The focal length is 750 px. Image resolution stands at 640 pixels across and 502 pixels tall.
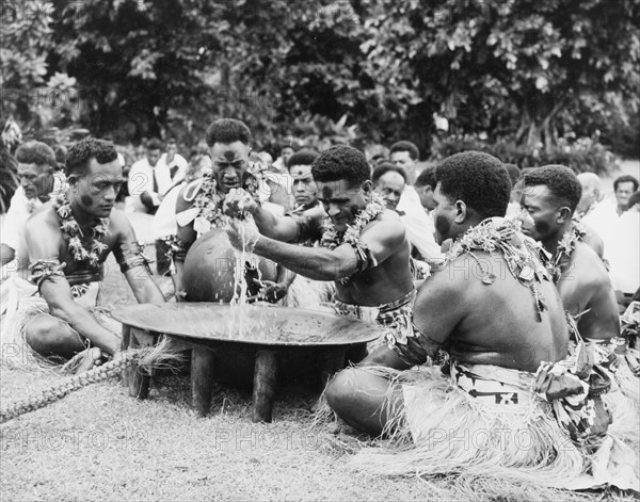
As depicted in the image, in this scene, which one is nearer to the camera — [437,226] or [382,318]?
[437,226]

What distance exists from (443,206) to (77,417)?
7.23 feet

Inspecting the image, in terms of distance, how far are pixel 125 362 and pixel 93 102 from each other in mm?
11909

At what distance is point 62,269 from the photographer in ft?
16.4

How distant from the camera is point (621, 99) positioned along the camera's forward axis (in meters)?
15.3

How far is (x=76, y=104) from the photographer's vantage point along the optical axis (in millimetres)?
14539

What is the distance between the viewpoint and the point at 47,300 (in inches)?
184

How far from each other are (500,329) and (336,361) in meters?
1.06

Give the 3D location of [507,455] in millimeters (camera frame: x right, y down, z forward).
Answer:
(816, 893, 3264)

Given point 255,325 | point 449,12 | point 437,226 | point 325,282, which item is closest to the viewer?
point 437,226

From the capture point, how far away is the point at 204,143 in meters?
14.2

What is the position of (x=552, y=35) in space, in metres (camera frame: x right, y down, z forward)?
(4.20, -3.90, 13.57)

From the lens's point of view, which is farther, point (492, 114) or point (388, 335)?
point (492, 114)

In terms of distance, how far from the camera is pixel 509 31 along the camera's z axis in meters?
13.7

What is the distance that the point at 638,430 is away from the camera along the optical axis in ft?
13.7

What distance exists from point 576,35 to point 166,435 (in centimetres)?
1227

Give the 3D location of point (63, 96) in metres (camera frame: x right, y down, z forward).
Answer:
(-4.73, -2.85, 13.81)

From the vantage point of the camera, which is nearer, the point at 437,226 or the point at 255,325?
the point at 437,226

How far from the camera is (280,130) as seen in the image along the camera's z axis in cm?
1471

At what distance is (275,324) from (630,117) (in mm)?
18669

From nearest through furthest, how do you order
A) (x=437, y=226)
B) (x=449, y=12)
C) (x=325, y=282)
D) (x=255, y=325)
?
(x=437, y=226) < (x=255, y=325) < (x=325, y=282) < (x=449, y=12)

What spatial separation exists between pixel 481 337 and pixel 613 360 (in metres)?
0.99

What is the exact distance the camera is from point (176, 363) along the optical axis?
431cm
